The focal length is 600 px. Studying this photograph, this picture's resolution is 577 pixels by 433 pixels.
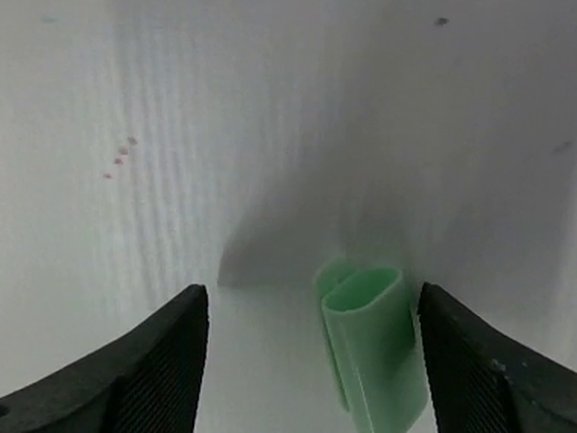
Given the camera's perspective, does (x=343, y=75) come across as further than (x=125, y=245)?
No

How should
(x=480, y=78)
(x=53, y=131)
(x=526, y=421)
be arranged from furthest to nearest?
(x=53, y=131), (x=480, y=78), (x=526, y=421)

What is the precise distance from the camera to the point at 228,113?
143 mm

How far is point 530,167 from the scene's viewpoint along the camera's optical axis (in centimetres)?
13.5

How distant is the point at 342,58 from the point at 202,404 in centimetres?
10.6

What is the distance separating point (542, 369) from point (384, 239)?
0.201 feet

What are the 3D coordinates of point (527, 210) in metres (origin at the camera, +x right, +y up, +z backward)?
(0.057, 0.001, -0.139)

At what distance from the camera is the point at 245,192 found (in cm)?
14.9

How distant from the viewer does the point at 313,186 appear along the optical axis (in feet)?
0.479

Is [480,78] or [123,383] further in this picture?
[480,78]

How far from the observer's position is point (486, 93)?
0.131 m

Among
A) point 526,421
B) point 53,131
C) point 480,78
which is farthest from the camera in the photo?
point 53,131

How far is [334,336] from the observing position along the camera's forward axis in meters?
0.142

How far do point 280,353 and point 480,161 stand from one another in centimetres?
7.4

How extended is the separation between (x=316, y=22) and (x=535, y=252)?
7.6 cm

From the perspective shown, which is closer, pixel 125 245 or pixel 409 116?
pixel 409 116

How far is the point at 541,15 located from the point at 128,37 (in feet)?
0.304

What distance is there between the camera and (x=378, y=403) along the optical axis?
5.66 inches

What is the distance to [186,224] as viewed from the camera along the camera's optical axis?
15.5 cm

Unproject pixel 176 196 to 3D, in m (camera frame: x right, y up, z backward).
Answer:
(-0.028, 0.005, -0.153)

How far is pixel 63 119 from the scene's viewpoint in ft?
0.496

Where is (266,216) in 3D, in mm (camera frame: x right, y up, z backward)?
(-5, 0, -151)

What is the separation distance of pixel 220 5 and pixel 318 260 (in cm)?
6.5
